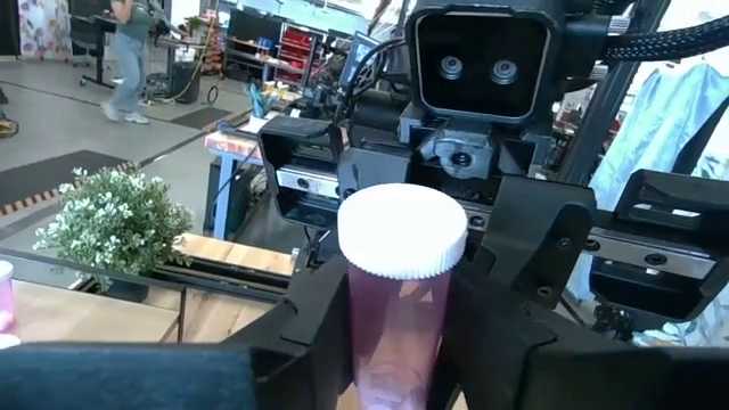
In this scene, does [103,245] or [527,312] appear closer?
[527,312]

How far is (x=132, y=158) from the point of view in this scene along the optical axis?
3032 millimetres

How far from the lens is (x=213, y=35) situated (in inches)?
180.88

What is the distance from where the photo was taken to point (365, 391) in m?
0.10

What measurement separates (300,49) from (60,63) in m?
3.71

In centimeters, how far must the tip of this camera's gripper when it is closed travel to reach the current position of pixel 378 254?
3.2

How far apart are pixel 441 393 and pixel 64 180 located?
10.448 feet

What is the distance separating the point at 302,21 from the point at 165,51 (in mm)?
1861

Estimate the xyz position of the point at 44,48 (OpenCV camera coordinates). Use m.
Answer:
(-4.205, -2.086, 4.776)

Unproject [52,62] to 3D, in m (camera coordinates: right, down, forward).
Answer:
(-4.479, -2.084, 5.212)

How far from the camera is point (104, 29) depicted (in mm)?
4750

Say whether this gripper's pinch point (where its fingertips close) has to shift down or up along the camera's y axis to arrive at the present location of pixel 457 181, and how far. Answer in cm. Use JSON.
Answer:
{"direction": "up", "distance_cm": 3.0}

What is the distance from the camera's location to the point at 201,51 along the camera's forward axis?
4.64 m

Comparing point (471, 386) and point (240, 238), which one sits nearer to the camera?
point (471, 386)

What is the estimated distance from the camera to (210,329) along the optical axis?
57.7 cm

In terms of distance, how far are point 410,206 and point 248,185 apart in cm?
222.4

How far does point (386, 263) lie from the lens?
80mm

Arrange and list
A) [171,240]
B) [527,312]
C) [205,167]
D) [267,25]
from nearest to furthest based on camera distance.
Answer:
[527,312]
[171,240]
[205,167]
[267,25]

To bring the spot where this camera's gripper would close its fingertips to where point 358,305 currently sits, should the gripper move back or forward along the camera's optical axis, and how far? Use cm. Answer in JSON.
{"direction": "back", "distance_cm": 2.3}

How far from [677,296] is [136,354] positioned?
6.70 inches

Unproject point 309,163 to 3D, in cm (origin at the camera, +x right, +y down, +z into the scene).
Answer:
(-2.8, -2.2, 18.3)

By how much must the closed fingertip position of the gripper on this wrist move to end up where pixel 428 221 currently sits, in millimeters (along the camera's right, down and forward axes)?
(5, -16, -21)

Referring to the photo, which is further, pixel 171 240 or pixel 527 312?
pixel 171 240

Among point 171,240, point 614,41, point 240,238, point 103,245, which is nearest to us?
point 614,41

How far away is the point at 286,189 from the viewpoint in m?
0.19

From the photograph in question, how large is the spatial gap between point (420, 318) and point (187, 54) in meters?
5.45

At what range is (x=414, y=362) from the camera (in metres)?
0.09
